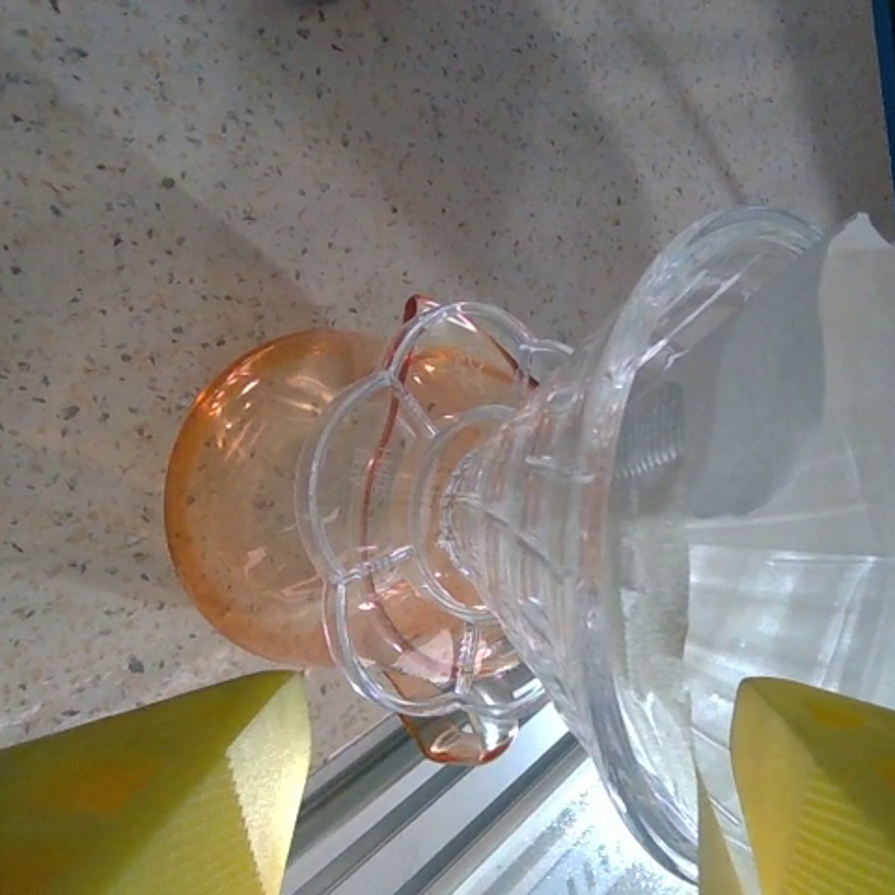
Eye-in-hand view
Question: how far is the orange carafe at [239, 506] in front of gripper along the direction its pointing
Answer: 0.119m.

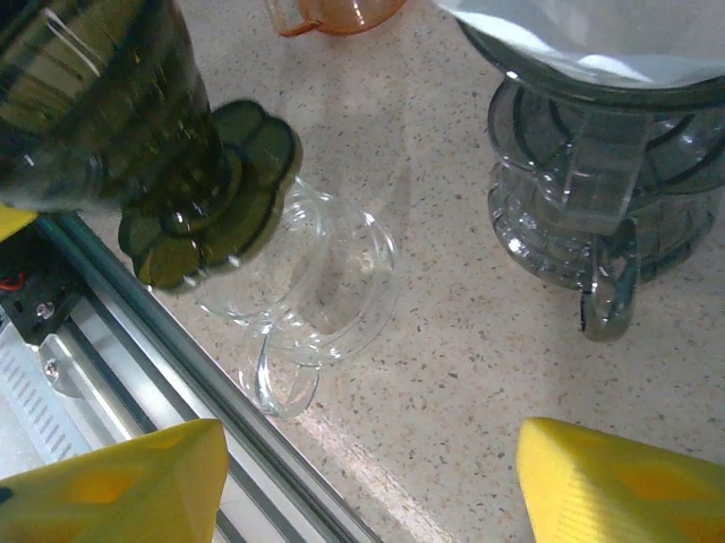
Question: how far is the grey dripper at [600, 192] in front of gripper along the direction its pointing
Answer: 0.031m.

